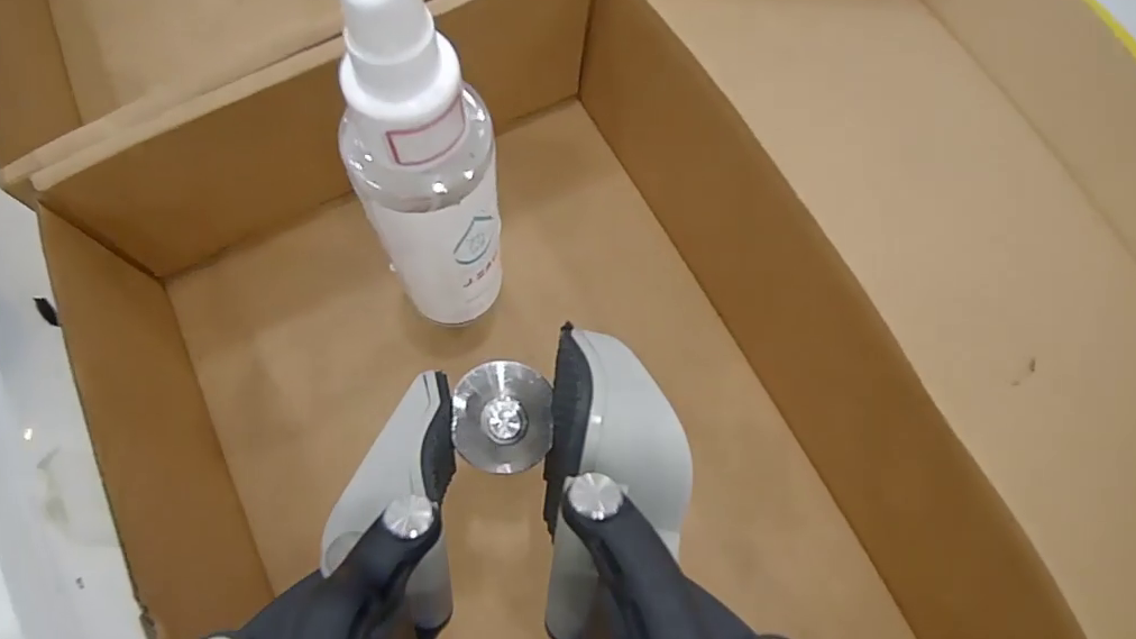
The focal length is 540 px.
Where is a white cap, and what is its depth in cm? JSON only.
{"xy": [383, 1], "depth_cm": 9.5}
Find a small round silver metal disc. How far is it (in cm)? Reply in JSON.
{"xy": [500, 431], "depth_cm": 13.1}
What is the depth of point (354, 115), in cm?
12.0
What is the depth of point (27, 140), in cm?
19.5
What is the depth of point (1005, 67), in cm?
25.9
